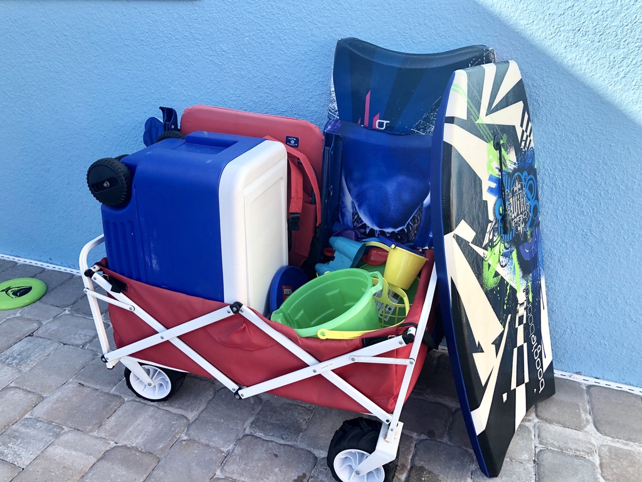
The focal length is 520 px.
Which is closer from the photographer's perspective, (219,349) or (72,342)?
(219,349)

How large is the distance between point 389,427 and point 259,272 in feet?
2.18

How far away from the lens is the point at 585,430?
2.03 meters

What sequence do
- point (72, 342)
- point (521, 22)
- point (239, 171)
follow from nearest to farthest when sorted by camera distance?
point (239, 171) < point (521, 22) < point (72, 342)

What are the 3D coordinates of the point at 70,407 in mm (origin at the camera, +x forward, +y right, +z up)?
(2092, -1009, -668)

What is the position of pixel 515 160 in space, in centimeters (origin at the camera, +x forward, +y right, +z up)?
(184, 69, 28)

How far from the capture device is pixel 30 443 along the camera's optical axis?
75.6 inches

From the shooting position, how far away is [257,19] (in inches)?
85.5

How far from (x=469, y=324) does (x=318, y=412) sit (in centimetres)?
83

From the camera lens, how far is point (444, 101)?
4.85 feet

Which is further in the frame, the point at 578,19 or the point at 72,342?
the point at 72,342

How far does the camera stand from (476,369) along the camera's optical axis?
1605 millimetres

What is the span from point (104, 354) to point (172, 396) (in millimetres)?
326

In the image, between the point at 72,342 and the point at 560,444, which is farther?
the point at 72,342

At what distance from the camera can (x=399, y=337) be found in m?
1.48

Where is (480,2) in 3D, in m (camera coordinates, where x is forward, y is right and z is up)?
(1.91, 0.59, 0.87)

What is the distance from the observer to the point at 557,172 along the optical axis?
2.04 metres

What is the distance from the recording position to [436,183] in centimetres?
143

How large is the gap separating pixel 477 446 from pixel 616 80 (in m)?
1.37

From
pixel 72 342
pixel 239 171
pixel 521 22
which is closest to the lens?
pixel 239 171

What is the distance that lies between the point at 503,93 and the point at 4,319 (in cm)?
255

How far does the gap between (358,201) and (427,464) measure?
1.02 meters

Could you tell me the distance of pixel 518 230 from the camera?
6.08 feet
